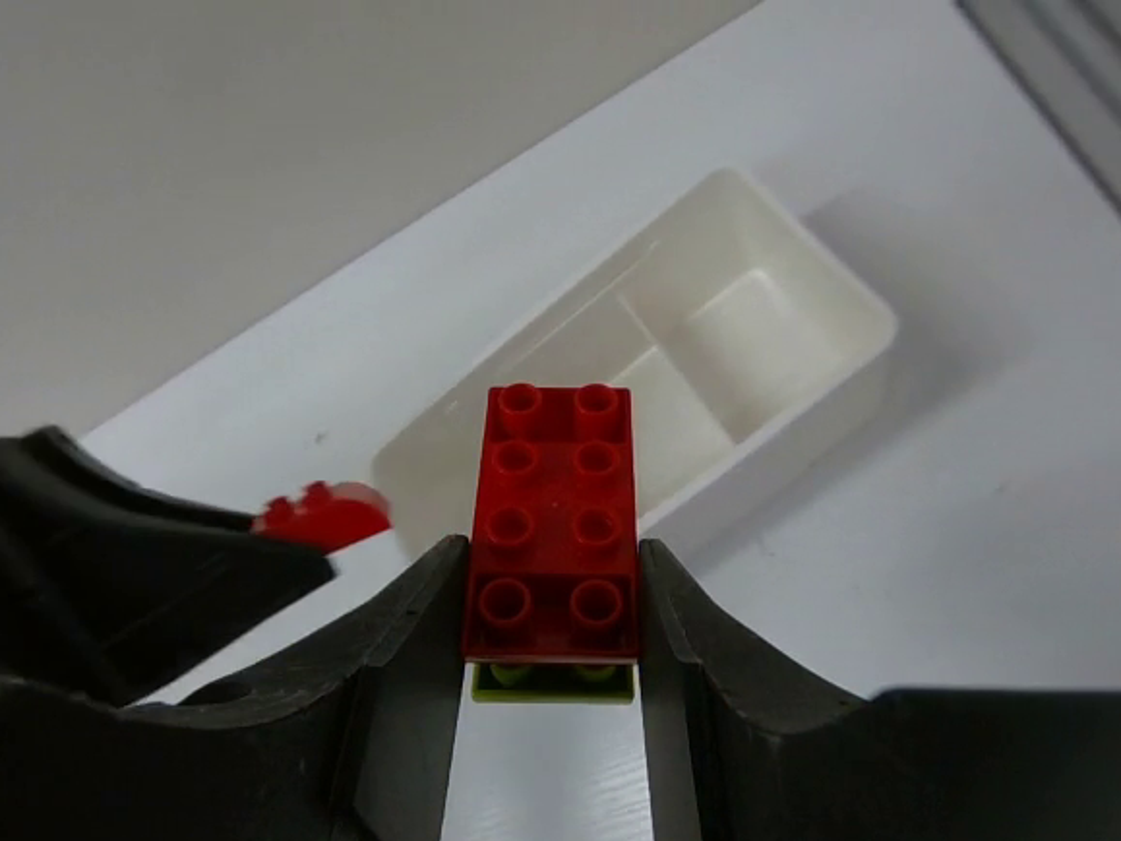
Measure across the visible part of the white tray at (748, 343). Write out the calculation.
Physical span ≈ 15.3 cm
Edges: (549, 305), (723, 525)
Apparent span = √((723 - 549)² + (525 - 305)²) = 280 px
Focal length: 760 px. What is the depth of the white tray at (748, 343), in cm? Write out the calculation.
Depth = focal length × physical span / apparent span = 760 × 15.3 / 280 = 41.5 cm
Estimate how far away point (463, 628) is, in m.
0.131
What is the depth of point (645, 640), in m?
0.120
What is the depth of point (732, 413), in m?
0.448
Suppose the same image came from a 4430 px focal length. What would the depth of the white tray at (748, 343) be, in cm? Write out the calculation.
Depth = focal length × physical span / apparent span = 4430 × 15.3 / 280 = 242.1 cm
